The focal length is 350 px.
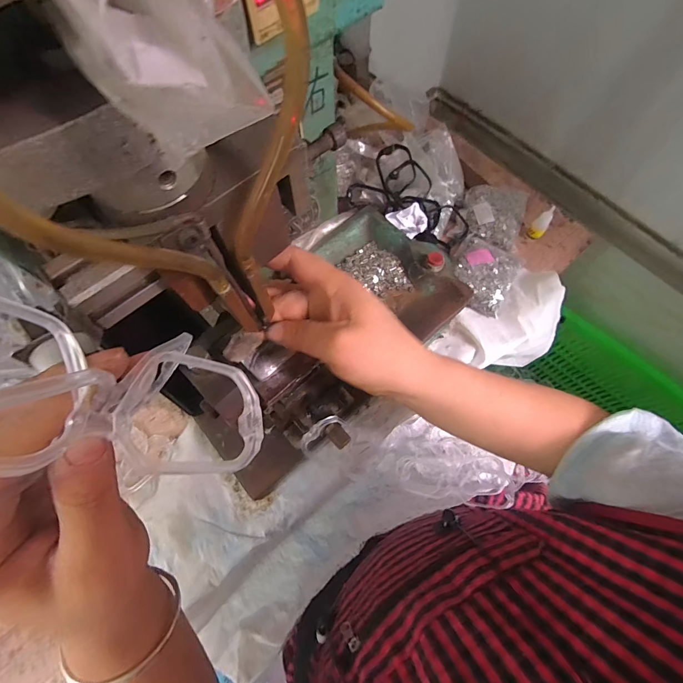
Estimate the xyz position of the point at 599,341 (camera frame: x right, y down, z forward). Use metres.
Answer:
(1.090, 0.001, 1.456)

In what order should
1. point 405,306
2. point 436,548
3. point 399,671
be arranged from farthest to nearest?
point 405,306, point 436,548, point 399,671

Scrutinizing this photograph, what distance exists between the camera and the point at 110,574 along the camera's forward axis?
14.4 centimetres

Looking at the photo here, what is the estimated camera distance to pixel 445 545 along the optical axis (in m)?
0.306

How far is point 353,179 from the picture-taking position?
0.652 m

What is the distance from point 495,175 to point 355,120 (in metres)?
0.317

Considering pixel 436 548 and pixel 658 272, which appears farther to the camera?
pixel 658 272

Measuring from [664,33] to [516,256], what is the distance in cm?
92.3

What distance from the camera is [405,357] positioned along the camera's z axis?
226 mm

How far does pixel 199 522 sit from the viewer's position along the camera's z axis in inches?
16.44

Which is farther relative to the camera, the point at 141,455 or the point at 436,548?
the point at 141,455

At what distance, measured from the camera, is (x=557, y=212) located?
29.01 inches

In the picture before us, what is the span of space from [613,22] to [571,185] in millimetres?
518

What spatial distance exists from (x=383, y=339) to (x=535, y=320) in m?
0.415

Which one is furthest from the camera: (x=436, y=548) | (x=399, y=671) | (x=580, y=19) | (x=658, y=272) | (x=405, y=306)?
(x=658, y=272)

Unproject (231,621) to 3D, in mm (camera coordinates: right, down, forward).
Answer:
(-154, 392, 484)

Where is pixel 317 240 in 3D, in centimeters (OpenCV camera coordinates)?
(-3.4, -14.1, 48.3)

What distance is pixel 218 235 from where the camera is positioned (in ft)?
0.560

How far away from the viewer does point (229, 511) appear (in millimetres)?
429

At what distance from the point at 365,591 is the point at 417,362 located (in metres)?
0.228

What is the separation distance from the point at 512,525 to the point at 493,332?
0.944 feet

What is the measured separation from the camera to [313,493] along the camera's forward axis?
44.0cm

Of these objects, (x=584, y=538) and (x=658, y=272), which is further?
(x=658, y=272)
